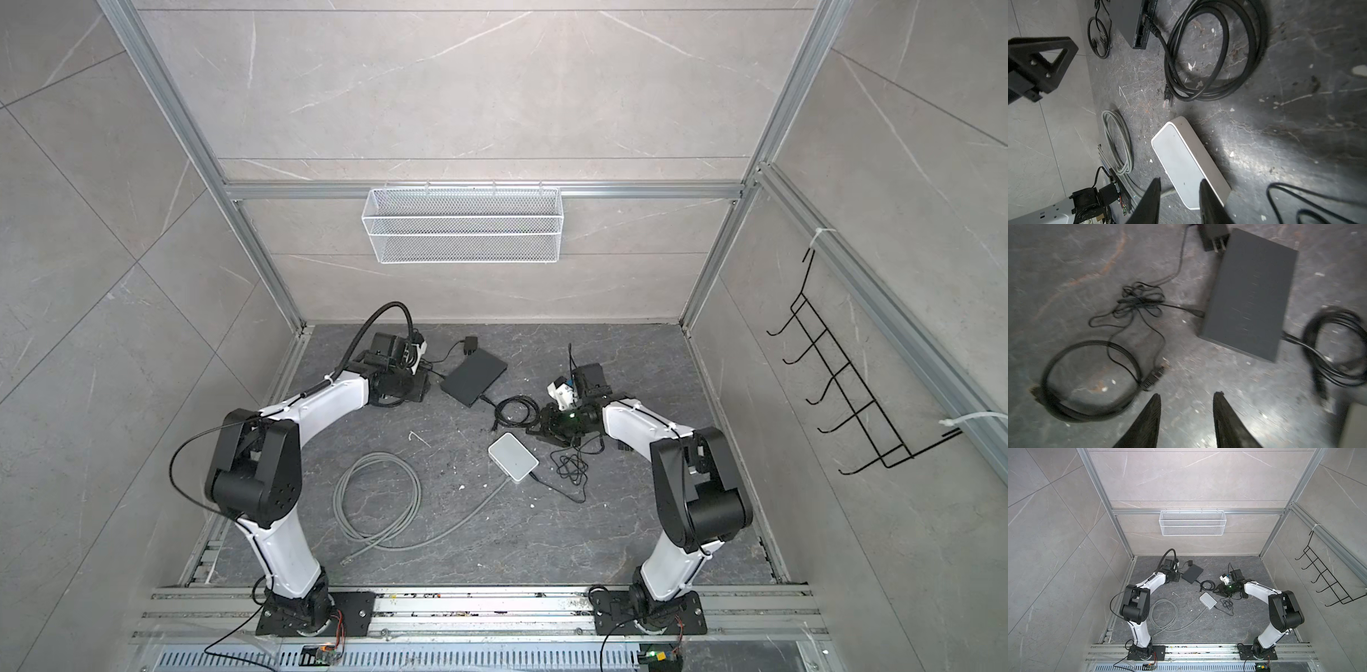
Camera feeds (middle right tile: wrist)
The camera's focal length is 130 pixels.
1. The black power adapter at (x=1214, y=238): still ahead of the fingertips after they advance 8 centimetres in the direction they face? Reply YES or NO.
YES
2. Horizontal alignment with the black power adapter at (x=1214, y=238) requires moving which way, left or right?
Right!
